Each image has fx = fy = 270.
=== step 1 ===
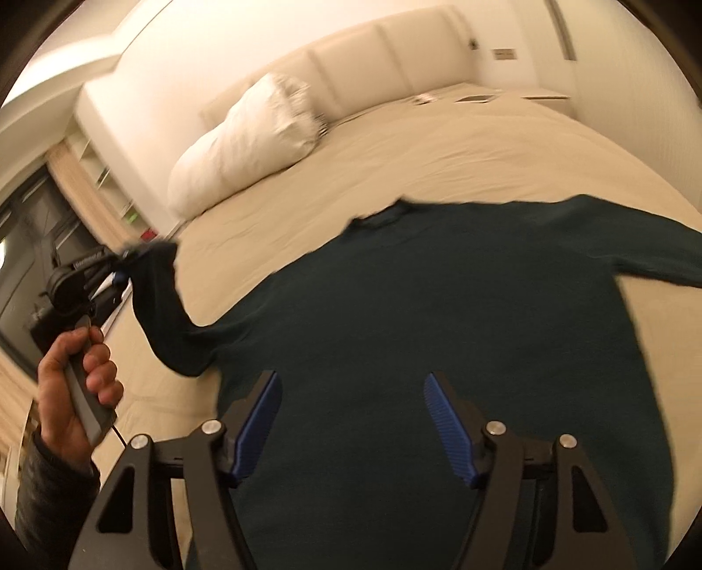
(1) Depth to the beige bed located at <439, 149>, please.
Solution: 559 millimeters
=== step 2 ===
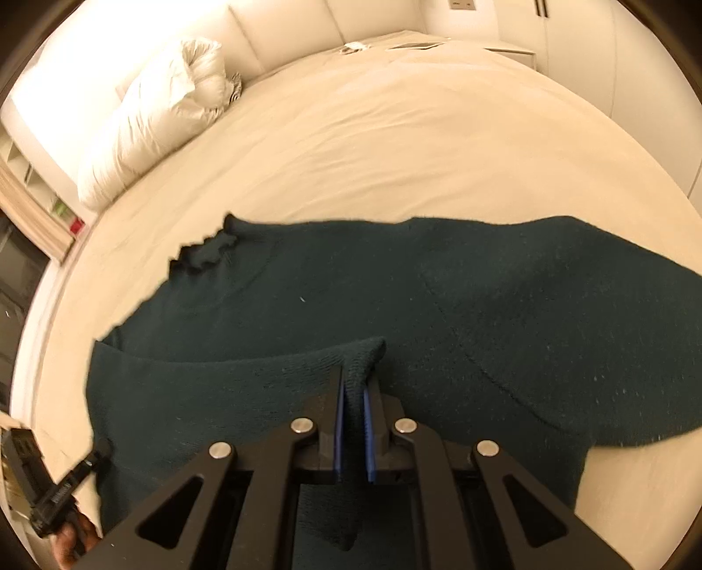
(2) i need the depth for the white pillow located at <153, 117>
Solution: 604 millimeters
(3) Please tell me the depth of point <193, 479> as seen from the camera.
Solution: 57 millimeters
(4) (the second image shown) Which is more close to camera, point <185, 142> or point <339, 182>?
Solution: point <339, 182>
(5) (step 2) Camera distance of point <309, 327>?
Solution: 172 millimeters
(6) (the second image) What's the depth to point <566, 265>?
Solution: 124 millimeters
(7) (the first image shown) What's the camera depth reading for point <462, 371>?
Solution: 212 millimeters
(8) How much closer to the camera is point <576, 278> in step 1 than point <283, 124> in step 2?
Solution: 226 millimeters
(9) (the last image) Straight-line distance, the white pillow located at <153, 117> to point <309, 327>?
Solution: 1063 millimeters
